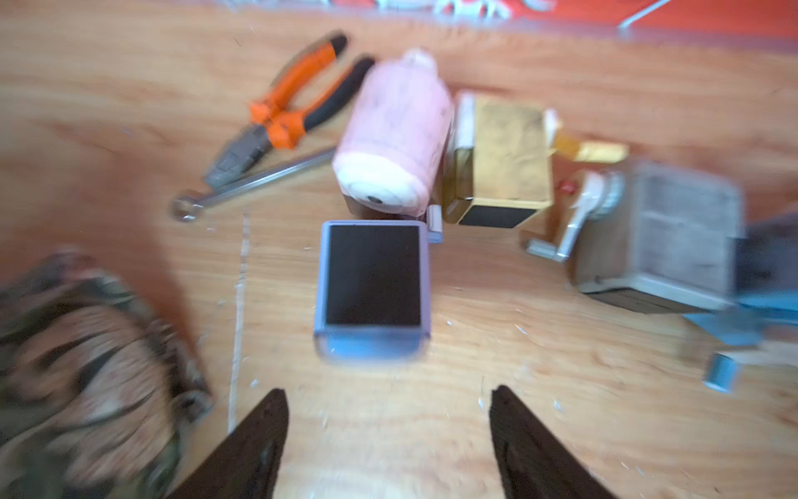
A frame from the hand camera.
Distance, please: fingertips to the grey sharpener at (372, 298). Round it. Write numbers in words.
four centimetres
